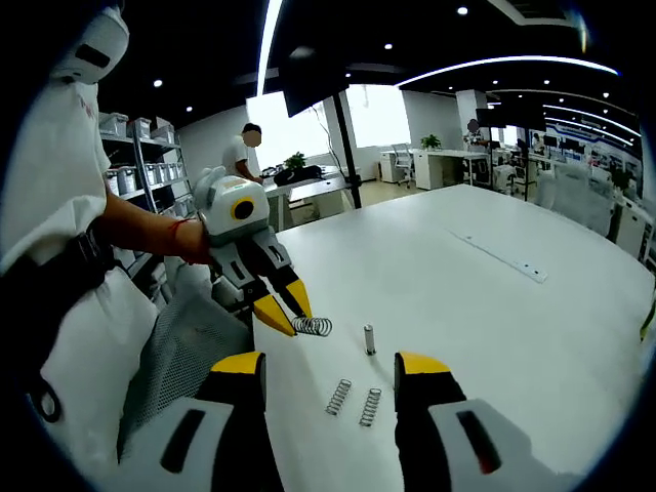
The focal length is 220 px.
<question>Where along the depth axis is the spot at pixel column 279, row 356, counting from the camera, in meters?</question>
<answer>0.319</answer>
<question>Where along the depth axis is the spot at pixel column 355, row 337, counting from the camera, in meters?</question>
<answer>0.330</answer>
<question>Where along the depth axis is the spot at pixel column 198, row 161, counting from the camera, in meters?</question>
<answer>3.695</answer>
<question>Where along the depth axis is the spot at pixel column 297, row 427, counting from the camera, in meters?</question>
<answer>0.205</answer>
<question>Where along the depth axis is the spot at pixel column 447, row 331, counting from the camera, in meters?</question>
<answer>0.293</answer>
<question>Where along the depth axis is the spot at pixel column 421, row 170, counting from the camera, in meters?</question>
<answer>3.592</answer>
